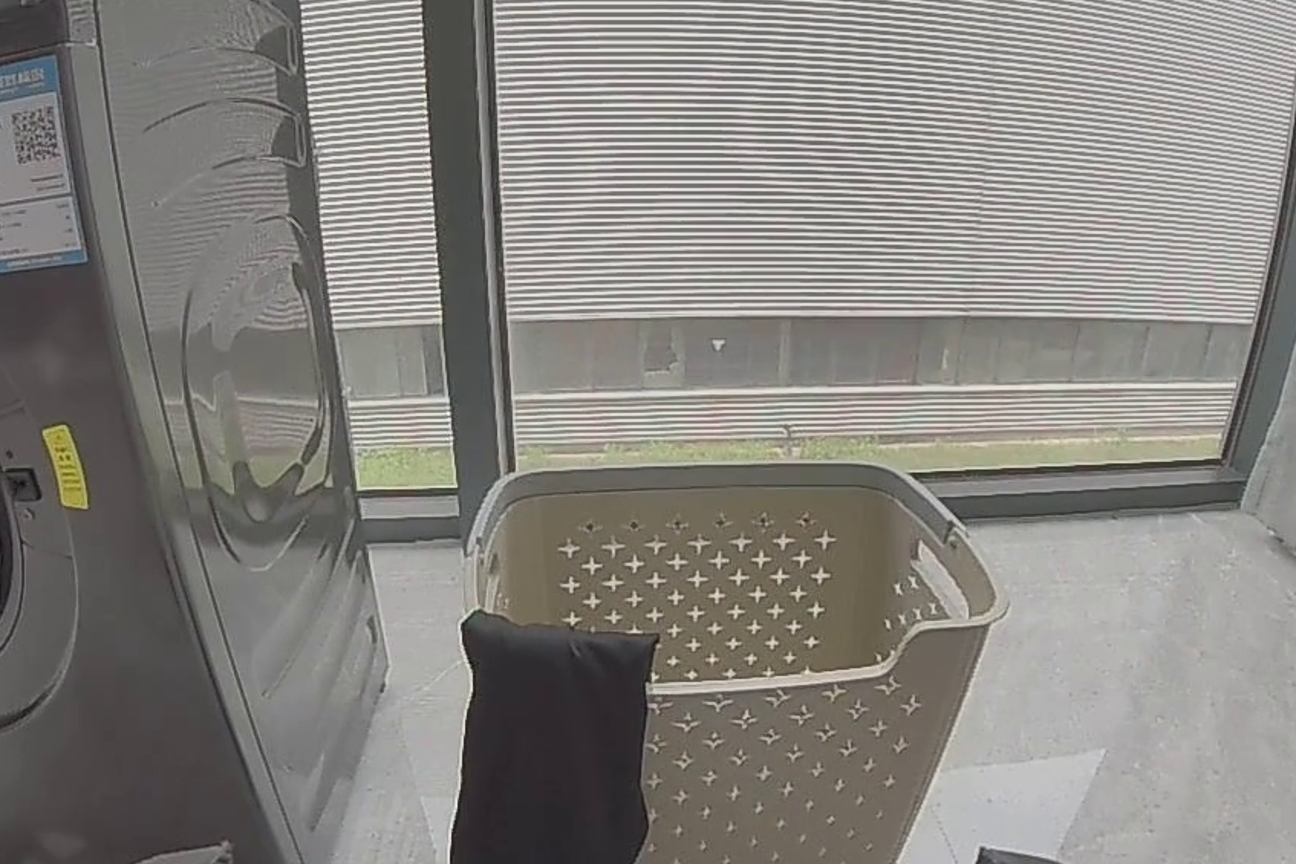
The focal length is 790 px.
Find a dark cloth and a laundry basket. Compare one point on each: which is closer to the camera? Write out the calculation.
Dark cloth: pixel (554, 815), depth ≈ 47.4 cm
Laundry basket: pixel (819, 603), depth ≈ 74.6 cm
Comparison: 47.4 < 74.6
Closer to the camera: dark cloth
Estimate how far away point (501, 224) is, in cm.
113.7
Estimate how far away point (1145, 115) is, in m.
1.073
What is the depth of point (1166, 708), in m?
0.836
